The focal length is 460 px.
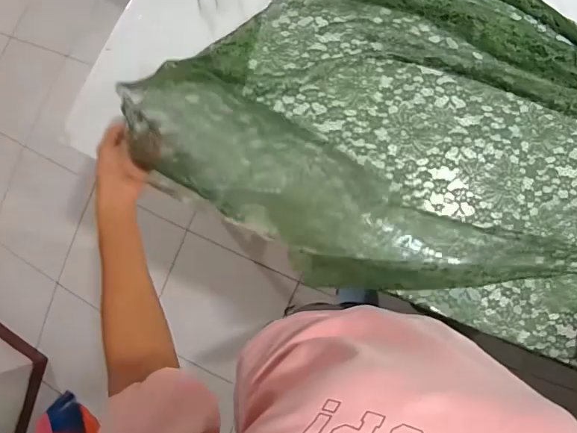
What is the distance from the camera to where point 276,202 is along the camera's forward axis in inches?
24.41

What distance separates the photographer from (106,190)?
0.546 meters

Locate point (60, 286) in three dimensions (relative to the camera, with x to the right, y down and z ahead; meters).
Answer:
(-0.853, 0.272, 1.555)

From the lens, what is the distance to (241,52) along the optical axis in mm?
689

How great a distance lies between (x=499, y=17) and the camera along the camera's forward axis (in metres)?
0.624

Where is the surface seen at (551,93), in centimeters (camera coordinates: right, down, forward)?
(41.1, -18.9, 61.3)

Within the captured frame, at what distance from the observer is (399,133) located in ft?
2.142

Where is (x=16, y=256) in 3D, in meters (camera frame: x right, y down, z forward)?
(-1.068, 0.167, 1.571)

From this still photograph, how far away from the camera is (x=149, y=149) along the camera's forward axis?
0.612 m

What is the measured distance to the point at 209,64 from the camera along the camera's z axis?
681mm

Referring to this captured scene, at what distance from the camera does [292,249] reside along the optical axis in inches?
24.81

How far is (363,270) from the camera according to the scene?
61.3 centimetres
